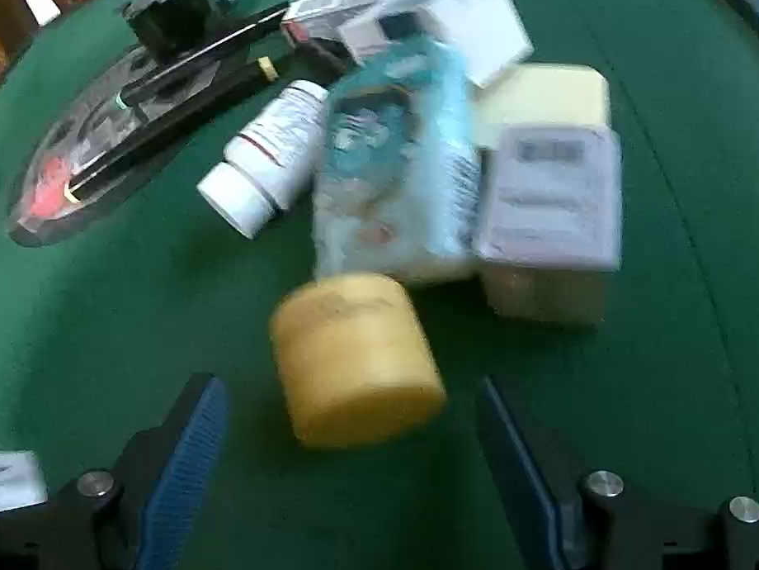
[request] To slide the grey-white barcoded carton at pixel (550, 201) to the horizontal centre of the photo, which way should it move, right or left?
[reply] left
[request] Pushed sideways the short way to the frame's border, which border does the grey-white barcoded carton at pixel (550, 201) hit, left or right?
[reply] right
